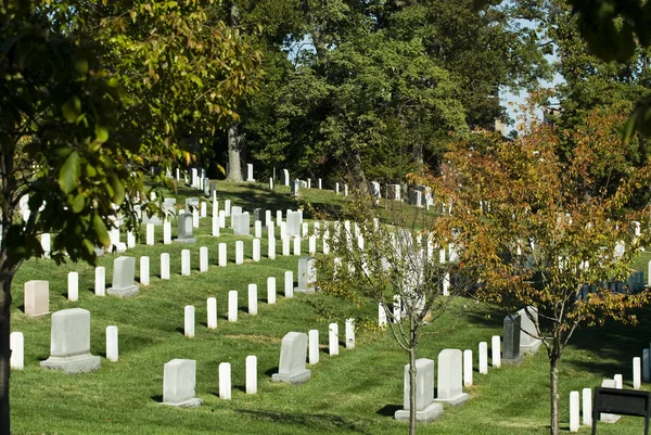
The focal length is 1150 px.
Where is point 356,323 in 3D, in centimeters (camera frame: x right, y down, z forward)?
(52, 178, 1925)

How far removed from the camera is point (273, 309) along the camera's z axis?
2889 centimetres

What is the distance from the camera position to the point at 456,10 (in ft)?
202

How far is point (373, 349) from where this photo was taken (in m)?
26.1

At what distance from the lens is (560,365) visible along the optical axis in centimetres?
2655

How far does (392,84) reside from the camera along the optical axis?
1934 inches

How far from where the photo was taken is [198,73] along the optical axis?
12445mm

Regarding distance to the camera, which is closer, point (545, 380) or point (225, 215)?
point (545, 380)

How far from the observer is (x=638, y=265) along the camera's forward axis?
4369 cm

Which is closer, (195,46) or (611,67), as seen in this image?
(195,46)

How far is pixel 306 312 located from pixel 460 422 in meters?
9.91

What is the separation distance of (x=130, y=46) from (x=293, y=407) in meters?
9.44

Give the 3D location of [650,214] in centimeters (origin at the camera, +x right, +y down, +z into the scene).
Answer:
(614, -6, 2170)

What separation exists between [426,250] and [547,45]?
43.5m

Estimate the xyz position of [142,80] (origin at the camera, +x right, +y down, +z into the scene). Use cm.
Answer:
(-191, -142, 1197)

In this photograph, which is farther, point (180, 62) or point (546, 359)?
point (546, 359)

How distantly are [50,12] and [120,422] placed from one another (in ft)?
19.8

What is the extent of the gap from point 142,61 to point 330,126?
36458 millimetres

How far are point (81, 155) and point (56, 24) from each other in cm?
608

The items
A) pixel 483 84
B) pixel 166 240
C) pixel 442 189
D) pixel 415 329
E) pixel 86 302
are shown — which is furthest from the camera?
pixel 483 84

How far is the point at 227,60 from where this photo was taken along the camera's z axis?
42.5 ft

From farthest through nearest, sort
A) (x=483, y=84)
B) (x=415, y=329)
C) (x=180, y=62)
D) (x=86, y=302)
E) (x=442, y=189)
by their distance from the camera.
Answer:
(x=483, y=84) → (x=86, y=302) → (x=442, y=189) → (x=415, y=329) → (x=180, y=62)

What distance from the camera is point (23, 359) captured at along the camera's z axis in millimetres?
19906
